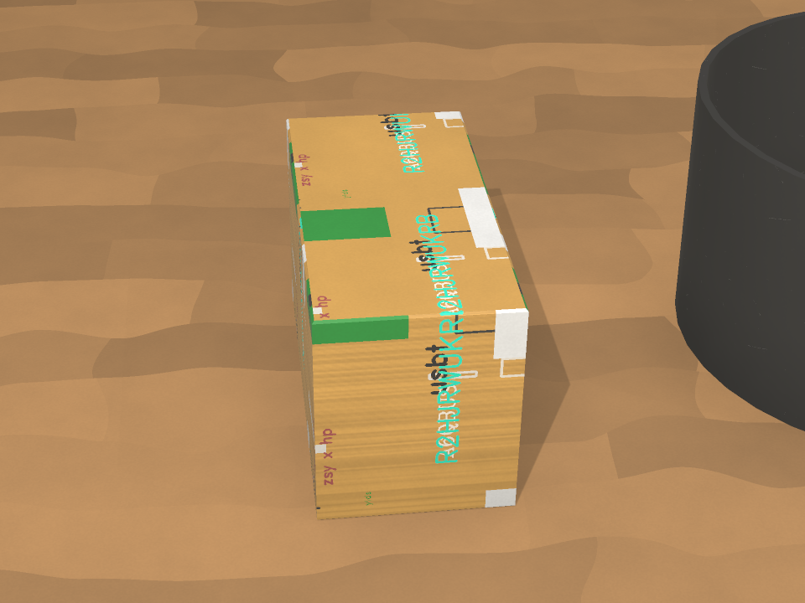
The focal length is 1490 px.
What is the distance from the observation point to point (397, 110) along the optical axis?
2.366ft

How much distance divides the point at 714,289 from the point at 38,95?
0.37 meters

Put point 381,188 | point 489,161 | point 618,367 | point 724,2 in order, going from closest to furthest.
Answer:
point 381,188 → point 618,367 → point 489,161 → point 724,2

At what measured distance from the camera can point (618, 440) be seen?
51.1cm

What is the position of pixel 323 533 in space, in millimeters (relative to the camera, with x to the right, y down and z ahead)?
(-25, 73, 470)

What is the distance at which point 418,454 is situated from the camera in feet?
1.52

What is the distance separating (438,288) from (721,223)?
121 mm

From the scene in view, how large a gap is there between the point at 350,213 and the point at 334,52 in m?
0.31

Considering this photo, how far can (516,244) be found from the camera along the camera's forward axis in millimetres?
618

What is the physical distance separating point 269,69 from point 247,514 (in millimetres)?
339

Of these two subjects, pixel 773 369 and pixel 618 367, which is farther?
pixel 618 367

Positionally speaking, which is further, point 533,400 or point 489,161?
point 489,161

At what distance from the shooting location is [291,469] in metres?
0.50

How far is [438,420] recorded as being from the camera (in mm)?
458

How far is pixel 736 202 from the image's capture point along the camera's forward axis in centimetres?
50.1

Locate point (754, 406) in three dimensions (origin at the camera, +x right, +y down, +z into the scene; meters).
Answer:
(0.125, 0.037, 0.527)

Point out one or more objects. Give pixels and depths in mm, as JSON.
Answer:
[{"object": "box", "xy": [403, 316], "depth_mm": 435}]

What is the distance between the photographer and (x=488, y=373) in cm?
45.0
